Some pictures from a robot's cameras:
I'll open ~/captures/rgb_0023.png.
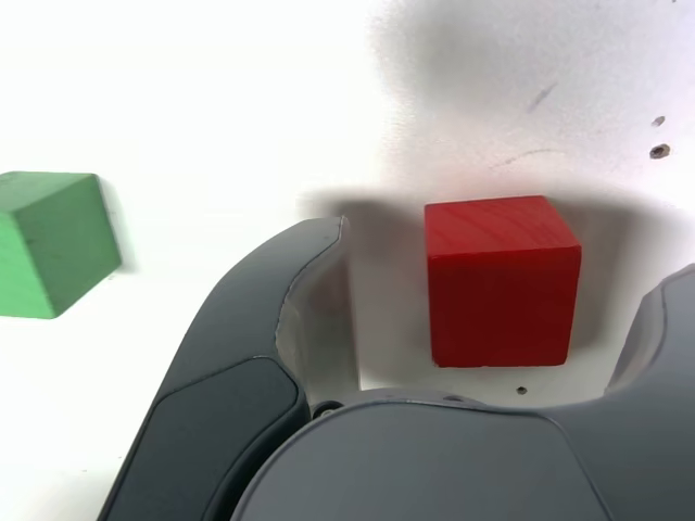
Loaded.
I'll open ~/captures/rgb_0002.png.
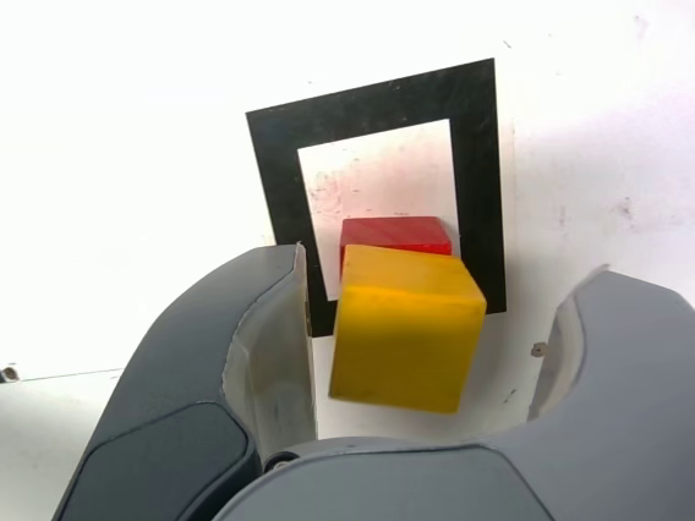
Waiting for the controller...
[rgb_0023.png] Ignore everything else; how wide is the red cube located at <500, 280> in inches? 1.6 inches.
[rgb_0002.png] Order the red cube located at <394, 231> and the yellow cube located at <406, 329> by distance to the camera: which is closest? The yellow cube.
